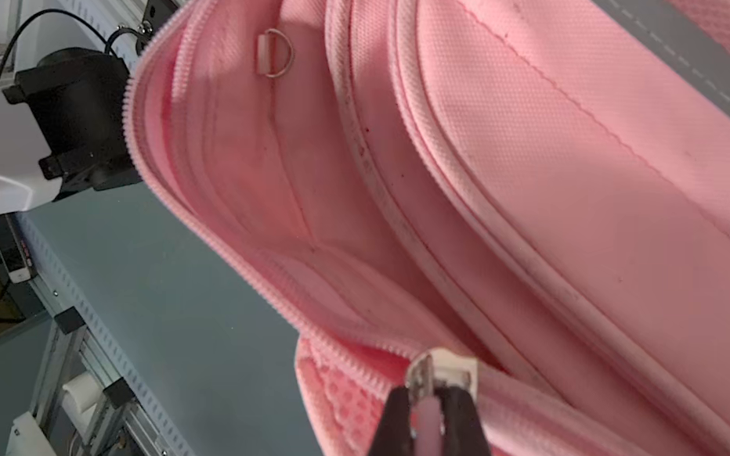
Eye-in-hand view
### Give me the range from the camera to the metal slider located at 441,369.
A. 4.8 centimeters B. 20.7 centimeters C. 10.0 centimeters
C. 10.0 centimeters

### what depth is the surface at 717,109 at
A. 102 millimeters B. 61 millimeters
A. 102 millimeters

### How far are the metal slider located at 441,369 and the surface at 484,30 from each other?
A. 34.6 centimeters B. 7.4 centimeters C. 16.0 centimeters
B. 7.4 centimeters

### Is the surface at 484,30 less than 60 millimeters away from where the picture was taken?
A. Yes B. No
B. No

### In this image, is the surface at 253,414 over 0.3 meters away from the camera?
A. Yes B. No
A. Yes

